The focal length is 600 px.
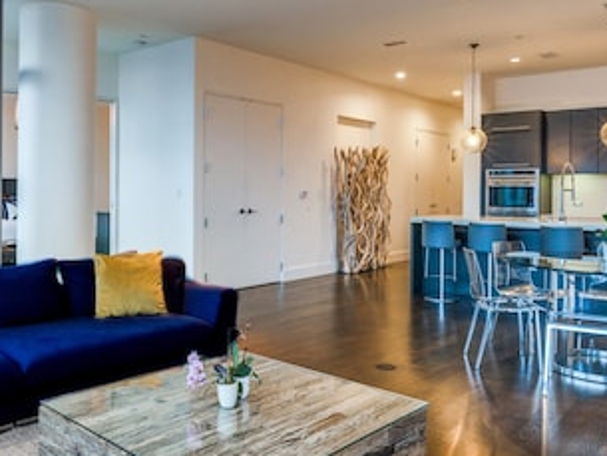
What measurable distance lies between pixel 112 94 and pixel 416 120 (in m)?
5.44

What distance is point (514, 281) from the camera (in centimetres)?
609

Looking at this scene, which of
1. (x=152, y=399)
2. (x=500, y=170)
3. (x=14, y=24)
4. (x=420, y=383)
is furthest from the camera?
(x=500, y=170)

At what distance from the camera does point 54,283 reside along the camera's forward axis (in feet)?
12.7

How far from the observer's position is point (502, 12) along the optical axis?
19.1 feet

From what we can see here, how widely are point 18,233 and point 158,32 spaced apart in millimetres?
2732

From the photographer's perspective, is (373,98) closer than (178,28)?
No

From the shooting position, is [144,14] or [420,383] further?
[144,14]

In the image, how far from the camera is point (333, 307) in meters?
6.47

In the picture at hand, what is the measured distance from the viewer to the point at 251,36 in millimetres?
6670

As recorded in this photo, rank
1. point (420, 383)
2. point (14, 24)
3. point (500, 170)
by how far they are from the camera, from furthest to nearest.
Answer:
point (500, 170) → point (14, 24) → point (420, 383)

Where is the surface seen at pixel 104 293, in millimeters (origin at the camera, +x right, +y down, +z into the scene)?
(-1323, 429, 3890)

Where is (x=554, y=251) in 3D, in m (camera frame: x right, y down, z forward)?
(2.19, 0.20, 5.44)

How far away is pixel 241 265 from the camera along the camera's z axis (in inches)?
298

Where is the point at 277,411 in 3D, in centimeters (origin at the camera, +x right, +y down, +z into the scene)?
(-12, 76, 255)

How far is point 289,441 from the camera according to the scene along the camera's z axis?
2.27 metres

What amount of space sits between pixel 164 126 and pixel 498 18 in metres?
3.88

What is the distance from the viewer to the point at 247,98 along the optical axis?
742 cm

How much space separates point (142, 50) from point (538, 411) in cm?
599

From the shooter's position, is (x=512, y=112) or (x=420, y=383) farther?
(x=512, y=112)

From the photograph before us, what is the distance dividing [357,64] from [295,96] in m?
0.95

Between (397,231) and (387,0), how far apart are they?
5.32m

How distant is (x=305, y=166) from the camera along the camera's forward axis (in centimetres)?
843
